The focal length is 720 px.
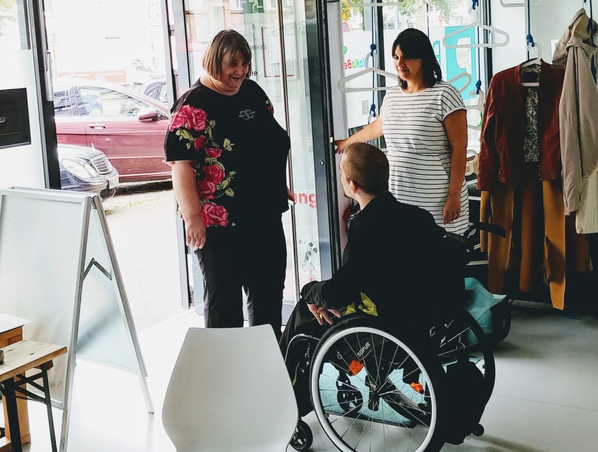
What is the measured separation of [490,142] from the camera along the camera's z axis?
3350 mm

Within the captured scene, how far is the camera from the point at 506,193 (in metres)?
3.40

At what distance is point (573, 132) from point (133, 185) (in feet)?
19.4

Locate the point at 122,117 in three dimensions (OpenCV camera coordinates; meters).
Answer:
(-1.92, -1.18, 7.81)

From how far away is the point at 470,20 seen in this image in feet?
18.5

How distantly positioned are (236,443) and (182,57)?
2361 millimetres

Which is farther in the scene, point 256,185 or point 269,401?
point 256,185

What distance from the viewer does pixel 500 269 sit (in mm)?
3497

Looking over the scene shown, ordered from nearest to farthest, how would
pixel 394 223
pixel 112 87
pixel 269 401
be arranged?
pixel 269 401 → pixel 394 223 → pixel 112 87

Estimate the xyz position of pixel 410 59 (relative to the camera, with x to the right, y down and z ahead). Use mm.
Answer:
(446, -665, 2853)

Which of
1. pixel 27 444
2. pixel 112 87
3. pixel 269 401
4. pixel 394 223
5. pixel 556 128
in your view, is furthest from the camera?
pixel 112 87

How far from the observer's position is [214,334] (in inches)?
71.2

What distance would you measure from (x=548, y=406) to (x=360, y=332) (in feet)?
3.05

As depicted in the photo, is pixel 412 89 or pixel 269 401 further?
pixel 412 89

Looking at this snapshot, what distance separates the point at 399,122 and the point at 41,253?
1493mm

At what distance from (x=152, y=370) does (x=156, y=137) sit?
5076 millimetres

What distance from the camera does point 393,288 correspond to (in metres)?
2.16

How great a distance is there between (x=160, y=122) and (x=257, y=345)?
6458mm

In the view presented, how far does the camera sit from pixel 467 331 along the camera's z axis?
289 cm

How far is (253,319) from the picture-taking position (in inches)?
109

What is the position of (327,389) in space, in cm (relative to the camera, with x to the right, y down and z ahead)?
(10, 57, 252)

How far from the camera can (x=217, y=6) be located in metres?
3.55
